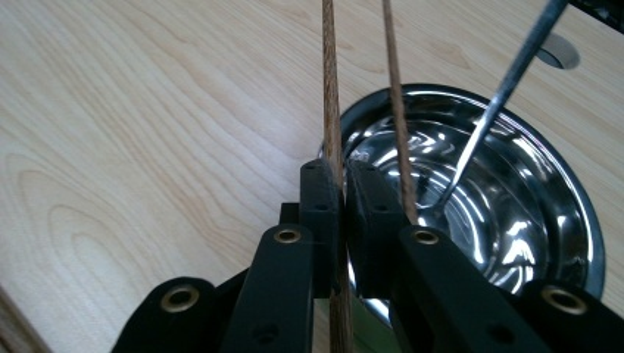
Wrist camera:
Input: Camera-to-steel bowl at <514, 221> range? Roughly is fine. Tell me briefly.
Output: That's 7 inches.
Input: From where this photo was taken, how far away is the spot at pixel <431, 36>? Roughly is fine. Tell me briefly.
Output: 11 inches.
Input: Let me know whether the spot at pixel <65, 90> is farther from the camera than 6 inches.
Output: yes
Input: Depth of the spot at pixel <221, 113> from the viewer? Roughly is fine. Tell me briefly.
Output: About 8 inches.
